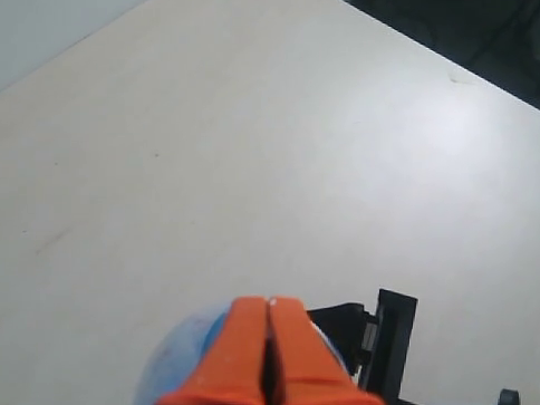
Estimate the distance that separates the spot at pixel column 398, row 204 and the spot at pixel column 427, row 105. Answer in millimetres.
143 mm.

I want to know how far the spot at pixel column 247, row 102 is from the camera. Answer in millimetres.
523 mm.

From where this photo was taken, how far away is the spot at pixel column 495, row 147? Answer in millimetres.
566 mm.

